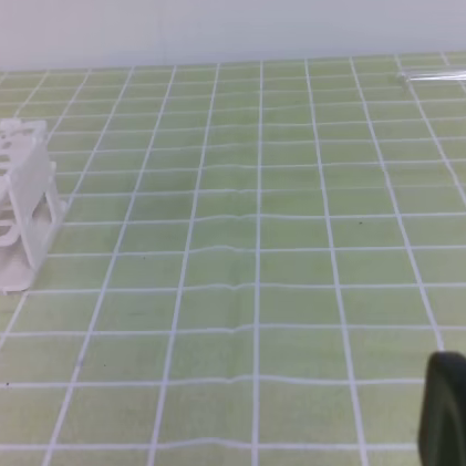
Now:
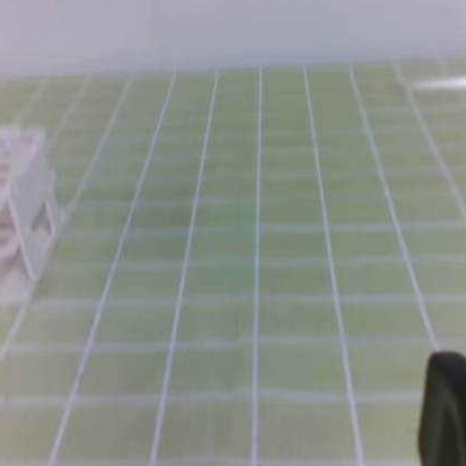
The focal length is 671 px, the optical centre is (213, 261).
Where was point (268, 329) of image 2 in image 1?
[269, 315]
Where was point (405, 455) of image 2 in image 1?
[405, 437]
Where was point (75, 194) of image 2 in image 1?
[76, 184]
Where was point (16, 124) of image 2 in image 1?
[16, 116]
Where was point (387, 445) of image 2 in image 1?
[388, 428]
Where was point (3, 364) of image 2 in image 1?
[4, 350]
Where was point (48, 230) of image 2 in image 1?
[48, 220]
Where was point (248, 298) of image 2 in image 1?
[249, 285]
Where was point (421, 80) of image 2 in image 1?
[422, 73]
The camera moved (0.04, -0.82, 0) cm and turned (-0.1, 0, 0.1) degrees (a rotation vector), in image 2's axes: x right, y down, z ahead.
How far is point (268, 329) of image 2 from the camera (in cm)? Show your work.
Match in image 1: (269, 315)
Lens distortion: small
With the camera's turn undone = (269, 315) rotated by (0.1, 0, -0.1) degrees = (269, 314)
Shift in y = 314 - 329 = -15 px
Pixels from centre = 314 - 261 = 53 px
Depth = (focal length * move down - pixels from centre * move ahead) / shift = (671 * (-0.82) - 53 * 0) / (-15) = (-550.22 - 0) / (-15) = -550.22 / (-15) = 36.7 cm
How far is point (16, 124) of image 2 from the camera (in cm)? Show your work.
Match in image 1: (16, 116)
Lens distortion: small
With the camera's turn undone = (16, 116) rotated by (0.1, 0, -0.1) degrees = (16, 115)
Shift in y = 115 - 124 = -9 px, too small to triangulate
Depth ≈ 65.6 cm
